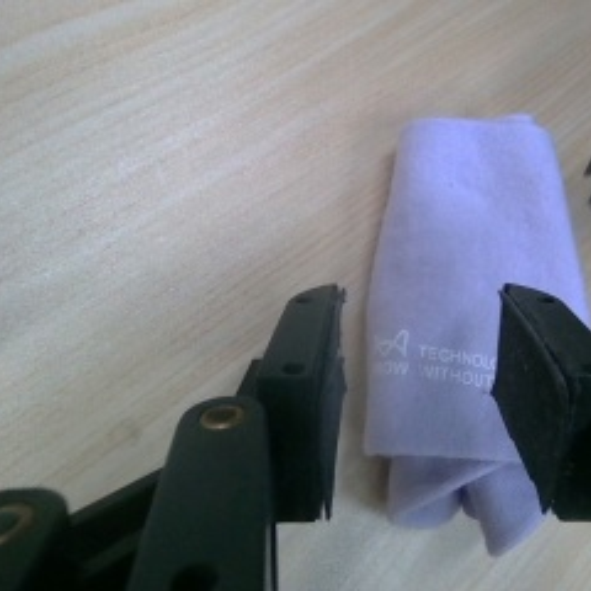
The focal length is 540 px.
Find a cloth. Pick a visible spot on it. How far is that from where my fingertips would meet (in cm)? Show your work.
Where the fingertips would meet: pixel (415, 331), depth ≈ 11.4 cm
Cloth: pixel (471, 247), depth ≈ 13.2 cm
Ahead = object depth − fingertip depth = 13.2 − 11.4 = 1.8 cm
Right of the fingertips ≈ 1.5 cm
Down from the fingertips ≈ -1.9 cm
Straight-line distance = √(ahead² + right² + down²) = √(1.8² + 1.5² + (-1.9)²) = 3.0 cm
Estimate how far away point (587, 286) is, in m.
0.182
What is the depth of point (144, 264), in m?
0.119
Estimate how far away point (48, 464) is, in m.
0.106
